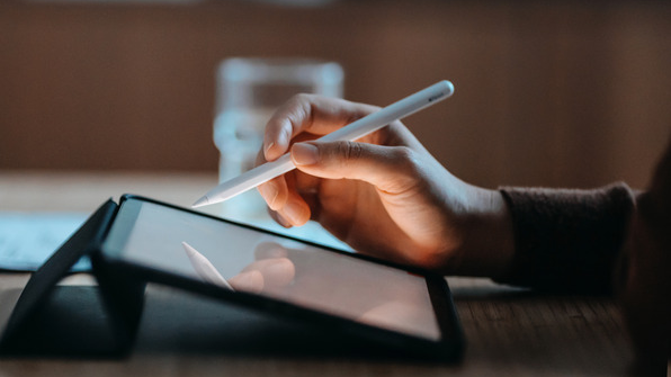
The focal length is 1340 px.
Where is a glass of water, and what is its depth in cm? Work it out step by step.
Position in the image: (256, 109)
Endpoints: (223, 212), (289, 59)
Size in pixels = sqrt((289 - 223)**2 + (212 - 59)**2) = 167 px
Real size ~ 11.7 cm
Depth = focal length * real size / size in pixels = 1340 * 11.7 / 167 = 93.9 cm
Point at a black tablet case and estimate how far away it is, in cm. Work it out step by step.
Position in the image: (167, 315)
Endpoints: (18, 302), (454, 356)
Size in pixels = sqrt((454 - 18)**2 + (356 - 302)**2) = 439 px
Real size ~ 21.3 cm
Depth = focal length * real size / size in pixels = 1340 * 21.3 / 439 = 65.0 cm
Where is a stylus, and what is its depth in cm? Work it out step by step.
Position in the image: (334, 136)
Endpoints: (193, 206), (452, 84)
Size in pixels = sqrt((452 - 193)**2 + (206 - 84)**2) = 286 px
Real size ~ 15.9 cm
Depth = focal length * real size / size in pixels = 1340 * 15.9 / 286 = 74.5 cm
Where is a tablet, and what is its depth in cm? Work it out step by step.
Position in the image: (284, 276)
Endpoints: (112, 229), (459, 326)
Size in pixels = sqrt((459 - 112)**2 + (326 - 229)**2) = 360 px
Real size ~ 17.6 cm
Depth = focal length * real size / size in pixels = 1340 * 17.6 / 360 = 65.5 cm
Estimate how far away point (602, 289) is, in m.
0.740
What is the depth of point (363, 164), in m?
0.708
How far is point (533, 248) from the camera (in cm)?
74.1
